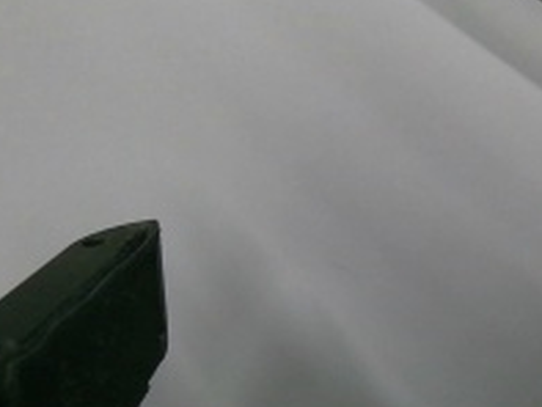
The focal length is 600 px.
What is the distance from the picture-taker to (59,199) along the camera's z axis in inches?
5.69

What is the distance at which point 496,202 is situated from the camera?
12.4 centimetres

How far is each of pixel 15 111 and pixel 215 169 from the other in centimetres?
5.4

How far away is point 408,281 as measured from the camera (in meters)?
0.121

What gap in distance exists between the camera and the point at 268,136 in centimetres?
14.1

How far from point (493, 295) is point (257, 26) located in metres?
0.088

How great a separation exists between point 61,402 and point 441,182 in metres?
0.089

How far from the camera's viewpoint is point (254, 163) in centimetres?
13.9

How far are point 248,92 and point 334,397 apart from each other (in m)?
0.074

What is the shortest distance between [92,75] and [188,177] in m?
0.040

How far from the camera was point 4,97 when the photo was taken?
15.9 centimetres

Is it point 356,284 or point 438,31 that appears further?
point 438,31

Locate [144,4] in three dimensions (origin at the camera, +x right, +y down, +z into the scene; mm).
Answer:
(-32, -52, 163)

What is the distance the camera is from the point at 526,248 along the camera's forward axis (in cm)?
11.9

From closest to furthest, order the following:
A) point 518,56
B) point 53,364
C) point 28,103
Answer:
point 53,364 < point 518,56 < point 28,103

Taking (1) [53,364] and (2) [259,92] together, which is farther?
(2) [259,92]

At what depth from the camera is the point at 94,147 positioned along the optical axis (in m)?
0.148

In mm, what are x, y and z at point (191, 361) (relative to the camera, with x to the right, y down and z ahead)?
(-15, 32, 124)

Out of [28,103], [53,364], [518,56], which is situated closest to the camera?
[53,364]

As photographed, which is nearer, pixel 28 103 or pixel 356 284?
pixel 356 284

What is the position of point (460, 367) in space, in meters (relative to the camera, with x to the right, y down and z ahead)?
(0.037, 0.032, 0.112)

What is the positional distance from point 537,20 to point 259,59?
7.0cm

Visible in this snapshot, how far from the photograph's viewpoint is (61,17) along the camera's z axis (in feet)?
0.546
